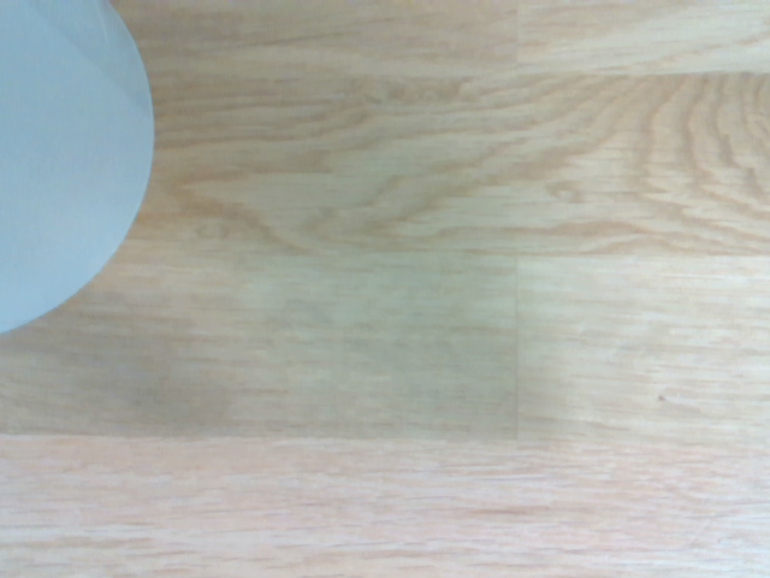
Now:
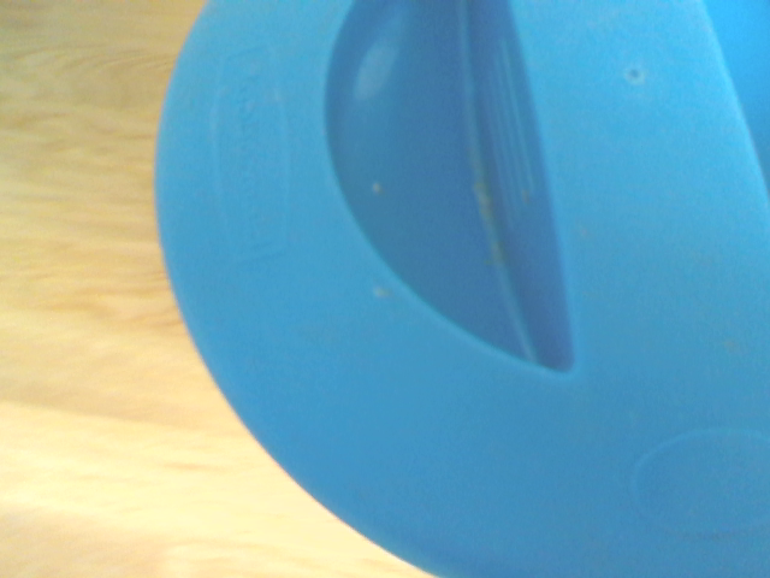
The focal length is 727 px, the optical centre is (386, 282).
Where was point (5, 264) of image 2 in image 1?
out of view
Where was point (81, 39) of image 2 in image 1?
out of view
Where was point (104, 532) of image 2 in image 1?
out of view
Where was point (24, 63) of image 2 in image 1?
out of view
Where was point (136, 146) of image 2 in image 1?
out of view
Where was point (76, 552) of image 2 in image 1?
out of view
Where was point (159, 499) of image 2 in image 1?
out of view
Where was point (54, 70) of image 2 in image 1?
out of view
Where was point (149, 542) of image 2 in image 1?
out of view
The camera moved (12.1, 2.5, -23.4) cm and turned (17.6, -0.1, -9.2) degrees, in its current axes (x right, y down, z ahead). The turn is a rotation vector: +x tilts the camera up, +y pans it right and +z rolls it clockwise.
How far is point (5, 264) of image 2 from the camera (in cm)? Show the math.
Same point in image 1: out of view, so can't triangulate
Estimated depth: about 45.6 cm
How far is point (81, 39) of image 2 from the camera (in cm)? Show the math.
Same point in image 1: out of view, so can't triangulate
Estimated depth: about 51.6 cm
